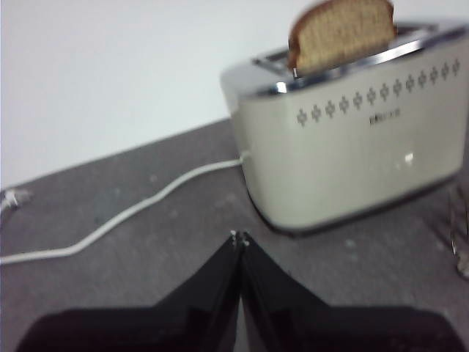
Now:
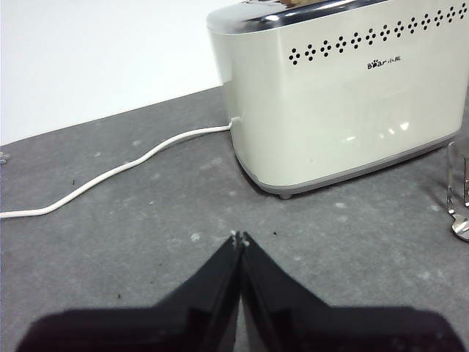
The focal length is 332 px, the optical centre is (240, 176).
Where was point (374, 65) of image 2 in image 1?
[376, 119]
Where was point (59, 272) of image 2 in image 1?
hidden
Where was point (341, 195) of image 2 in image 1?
[351, 233]
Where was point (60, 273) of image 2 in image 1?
hidden
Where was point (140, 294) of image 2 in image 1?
hidden
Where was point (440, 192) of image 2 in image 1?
[444, 230]
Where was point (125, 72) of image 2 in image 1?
[140, 109]
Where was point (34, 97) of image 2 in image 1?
[55, 136]
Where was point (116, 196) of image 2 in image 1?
[138, 234]
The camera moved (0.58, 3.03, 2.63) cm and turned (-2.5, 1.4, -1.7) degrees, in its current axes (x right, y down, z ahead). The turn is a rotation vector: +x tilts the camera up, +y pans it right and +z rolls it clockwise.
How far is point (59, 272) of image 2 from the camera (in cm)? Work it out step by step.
In image 1: hidden, so can't triangulate
Estimated depth ≈ 32.7 cm
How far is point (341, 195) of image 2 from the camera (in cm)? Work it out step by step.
In image 1: (351, 233)
Lens distortion: small
With the camera's turn undone = (351, 233) rotated by (2.5, -1.4, 1.7) degrees = (340, 221)
Shift in y = 221 - 195 = 26 px
Pixels from centre = 221 - 176 = 45 px
Depth = (focal length · move down - pixels from centre · move ahead) / shift = (332 · 3.03 - 45 · 2.63) / 26 = (1005.96 - 118.35) / 26 = 887.61 / 26 = 34.1 cm
